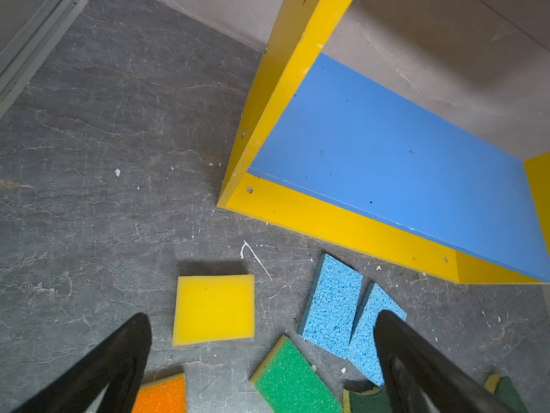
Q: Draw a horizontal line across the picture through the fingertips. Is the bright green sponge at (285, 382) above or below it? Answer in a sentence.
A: The bright green sponge at (285, 382) appears below the fingertips in the picture.
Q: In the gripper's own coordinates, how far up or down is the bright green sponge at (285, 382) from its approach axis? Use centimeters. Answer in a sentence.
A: The up/down move of the end effector in its own frame that lines it up with the bright green sponge at (285, 382) is 24.5 cm down.
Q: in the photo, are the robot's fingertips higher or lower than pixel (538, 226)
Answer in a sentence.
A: The robot's fingertips are lower in the photo.
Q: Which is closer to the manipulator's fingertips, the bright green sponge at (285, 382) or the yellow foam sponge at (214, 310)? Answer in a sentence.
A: For the bright green sponge at (285, 382) versus the yellow foam sponge at (214, 310), the item nearer the tool tip is the yellow foam sponge.
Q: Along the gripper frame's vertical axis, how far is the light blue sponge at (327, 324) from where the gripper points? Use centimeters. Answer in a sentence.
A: In the gripper's own frame, the vertical correction needed to align with the light blue sponge at (327, 324) is 22.6 cm down.
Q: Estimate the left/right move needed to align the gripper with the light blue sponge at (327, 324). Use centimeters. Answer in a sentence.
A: Compared with the fingertips, the light blue sponge at (327, 324) sits off to the side by 9.8 cm to the right.
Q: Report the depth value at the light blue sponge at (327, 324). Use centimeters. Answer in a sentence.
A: The camera depth at the light blue sponge at (327, 324) is 34.4 cm.
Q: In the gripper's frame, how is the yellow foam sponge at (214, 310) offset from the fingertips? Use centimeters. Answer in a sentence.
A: Using the gripper's own axes, the move from the fingertips to the yellow foam sponge at (214, 310) is 5.8 cm to the left, 15.8 cm down and 13.5 cm forward.
